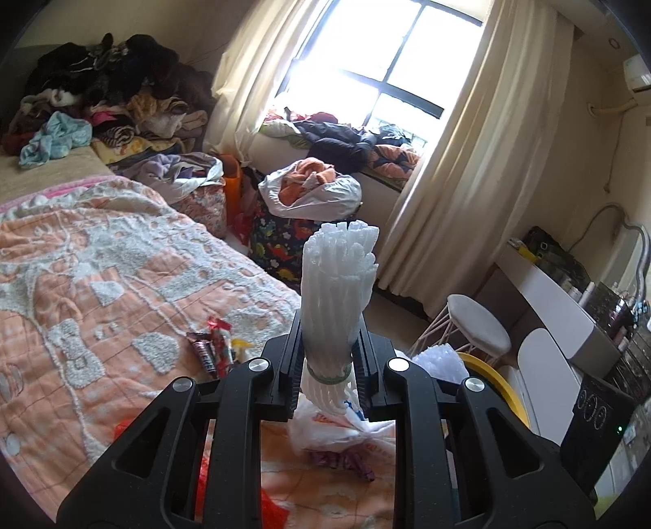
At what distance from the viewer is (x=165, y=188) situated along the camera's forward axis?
975mm

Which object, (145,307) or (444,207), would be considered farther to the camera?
(444,207)

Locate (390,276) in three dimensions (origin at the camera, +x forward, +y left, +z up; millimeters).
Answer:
(1426, -381, -98)

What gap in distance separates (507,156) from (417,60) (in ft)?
4.536

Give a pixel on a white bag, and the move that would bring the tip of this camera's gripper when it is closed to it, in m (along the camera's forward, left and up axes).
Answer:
[334,427], offset (0.058, -0.008, -0.115)

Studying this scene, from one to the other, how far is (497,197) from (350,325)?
139.9 cm

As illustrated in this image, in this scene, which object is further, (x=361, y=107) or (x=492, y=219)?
(x=361, y=107)

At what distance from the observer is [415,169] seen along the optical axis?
122.3cm

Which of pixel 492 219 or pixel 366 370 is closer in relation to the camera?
pixel 366 370

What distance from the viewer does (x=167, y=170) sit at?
1.028m

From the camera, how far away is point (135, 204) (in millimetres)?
433

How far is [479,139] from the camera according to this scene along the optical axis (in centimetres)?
103.4

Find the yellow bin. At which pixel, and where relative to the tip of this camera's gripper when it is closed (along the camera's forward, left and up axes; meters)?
[498, 385], offset (0.269, -0.380, -0.241)

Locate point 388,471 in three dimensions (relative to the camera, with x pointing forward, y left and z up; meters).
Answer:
(0.209, -0.074, -0.249)

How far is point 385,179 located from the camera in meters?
1.412

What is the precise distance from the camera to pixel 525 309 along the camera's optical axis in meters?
1.240

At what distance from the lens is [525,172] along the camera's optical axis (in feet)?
3.298

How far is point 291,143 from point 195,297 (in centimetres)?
146.7

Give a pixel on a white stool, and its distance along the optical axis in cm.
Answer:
(480,327), 79.9 cm

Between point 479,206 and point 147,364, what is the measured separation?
58.09 inches

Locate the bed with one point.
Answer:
(81,260)
